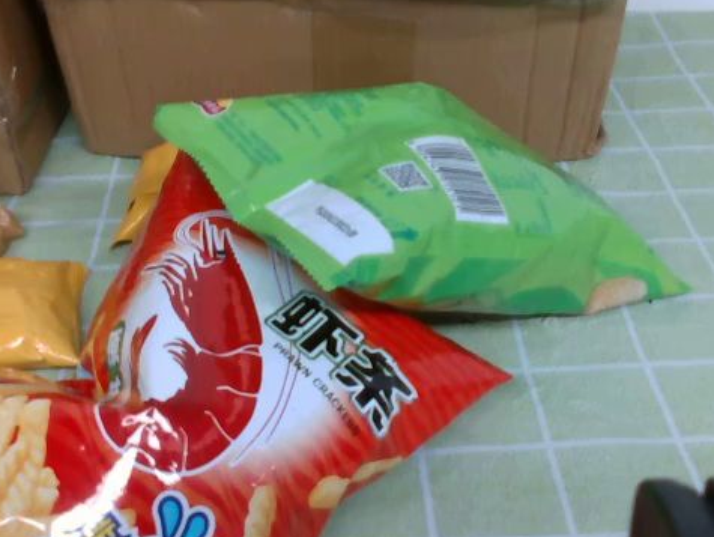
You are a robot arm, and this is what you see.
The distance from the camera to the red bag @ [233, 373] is 27.4 cm.
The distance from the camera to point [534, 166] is 35.2 cm.
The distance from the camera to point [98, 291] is 40.9 cm.
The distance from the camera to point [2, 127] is 44.5 cm.
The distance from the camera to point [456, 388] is 32.4 cm.
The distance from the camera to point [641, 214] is 45.2 cm.
